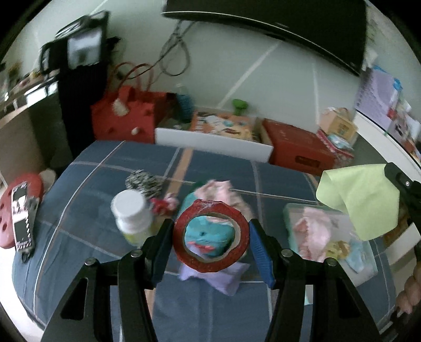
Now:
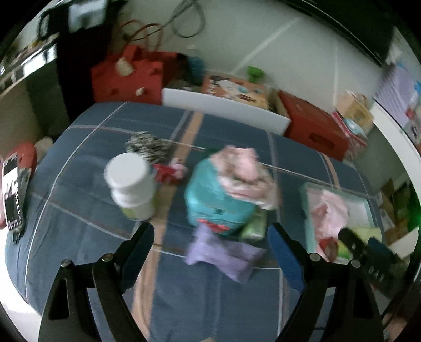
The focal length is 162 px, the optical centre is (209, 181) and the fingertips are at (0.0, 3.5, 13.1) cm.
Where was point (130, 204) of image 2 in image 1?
[132, 230]
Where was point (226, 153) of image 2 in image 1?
[207, 187]
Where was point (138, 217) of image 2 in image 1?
[139, 242]
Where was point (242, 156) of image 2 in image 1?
[219, 188]
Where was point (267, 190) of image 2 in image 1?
[242, 213]
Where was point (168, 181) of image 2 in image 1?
[163, 213]
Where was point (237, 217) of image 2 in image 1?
[218, 237]
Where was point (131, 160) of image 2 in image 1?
[133, 195]
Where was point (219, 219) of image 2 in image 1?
[203, 240]
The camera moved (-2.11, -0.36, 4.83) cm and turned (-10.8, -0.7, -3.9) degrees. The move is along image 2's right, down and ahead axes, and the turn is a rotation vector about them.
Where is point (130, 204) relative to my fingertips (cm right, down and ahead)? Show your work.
Match in image 1: (132, 230)
Lens distortion: too large to triangulate
Estimated depth ~ 18.2 cm
Right of the camera ~ -9.9 cm
Down from the camera ~ 2.9 cm
From the fingertips = (right, down, depth) - fingertips = (-9.9, 2.9, 18.2) - (0.0, 3.5, 13.1) = (-9.9, -0.6, 5.1) cm
Between the fingers? no
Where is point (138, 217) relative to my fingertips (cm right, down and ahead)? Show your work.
Match in image 1: (139, 242)
Lens distortion: too large to triangulate
Estimated depth ~ 21.7 cm
Right of the camera ~ -10.4 cm
Down from the camera ~ 5.4 cm
From the fingertips = (right, down, depth) - fingertips = (-10.4, 5.4, 21.7) - (0.0, 3.5, 13.1) = (-10.4, 1.9, 8.6) cm
Between the fingers? no
